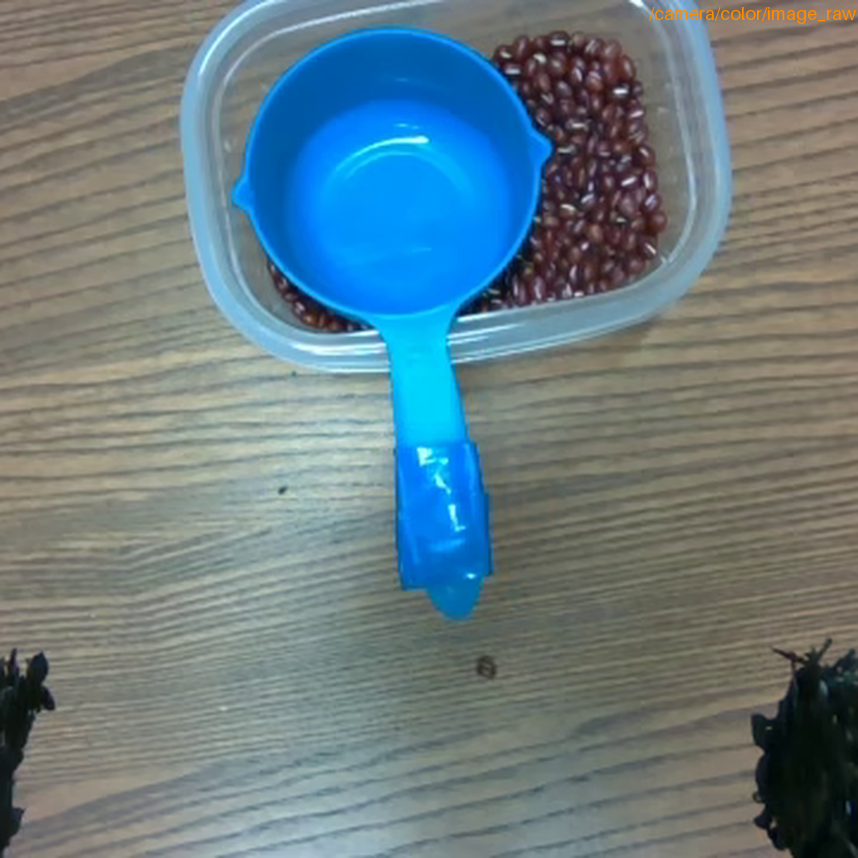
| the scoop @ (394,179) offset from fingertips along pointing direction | 20.7 centimetres |
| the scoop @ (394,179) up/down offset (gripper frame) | 3.7 centimetres up |
